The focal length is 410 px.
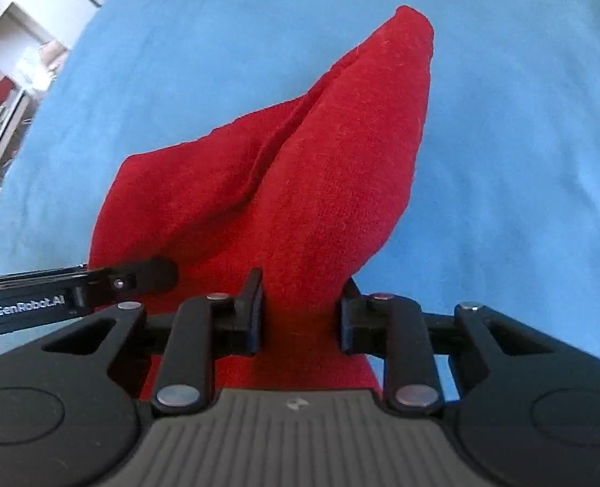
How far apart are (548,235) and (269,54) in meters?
0.323

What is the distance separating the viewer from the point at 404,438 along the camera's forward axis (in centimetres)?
5.3

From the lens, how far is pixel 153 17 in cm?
60.0

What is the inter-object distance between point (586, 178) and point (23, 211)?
0.708 metres

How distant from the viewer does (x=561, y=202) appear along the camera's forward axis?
20.3 centimetres

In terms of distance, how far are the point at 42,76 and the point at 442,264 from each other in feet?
3.843

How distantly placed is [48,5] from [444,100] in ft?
3.693

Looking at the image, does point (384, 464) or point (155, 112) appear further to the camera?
point (155, 112)

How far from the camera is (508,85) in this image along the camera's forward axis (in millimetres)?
245

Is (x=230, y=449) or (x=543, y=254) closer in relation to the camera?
(x=230, y=449)

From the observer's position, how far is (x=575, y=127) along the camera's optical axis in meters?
0.211

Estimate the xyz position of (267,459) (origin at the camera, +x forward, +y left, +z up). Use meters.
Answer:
(0.050, 0.004, -0.030)

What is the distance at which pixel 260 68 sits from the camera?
38.7 cm

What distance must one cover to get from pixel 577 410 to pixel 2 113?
4.780 feet

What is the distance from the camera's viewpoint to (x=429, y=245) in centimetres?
23.6

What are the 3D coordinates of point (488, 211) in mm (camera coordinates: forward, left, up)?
(225, -114, 17)

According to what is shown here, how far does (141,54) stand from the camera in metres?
0.550

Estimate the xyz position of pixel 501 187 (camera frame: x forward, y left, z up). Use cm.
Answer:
(22.6, -12.4, 3.1)

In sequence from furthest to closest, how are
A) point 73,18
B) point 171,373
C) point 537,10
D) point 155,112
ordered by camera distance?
point 73,18 → point 155,112 → point 537,10 → point 171,373

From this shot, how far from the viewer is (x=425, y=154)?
0.260m

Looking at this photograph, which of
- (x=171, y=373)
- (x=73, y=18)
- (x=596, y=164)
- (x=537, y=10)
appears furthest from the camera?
(x=73, y=18)

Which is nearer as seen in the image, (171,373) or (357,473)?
(357,473)

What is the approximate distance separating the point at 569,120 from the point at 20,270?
64.4 cm
